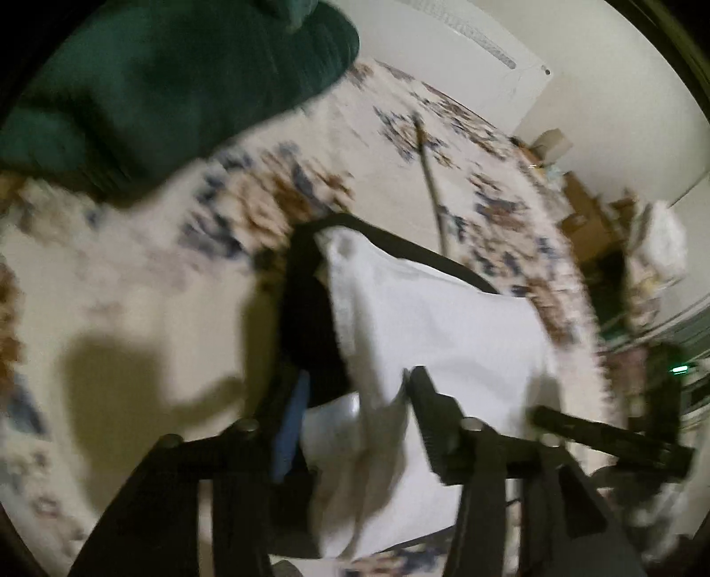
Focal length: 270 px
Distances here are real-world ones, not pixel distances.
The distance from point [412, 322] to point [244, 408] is 13 cm.
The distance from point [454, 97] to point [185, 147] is 121 cm.
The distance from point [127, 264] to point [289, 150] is 25 cm.
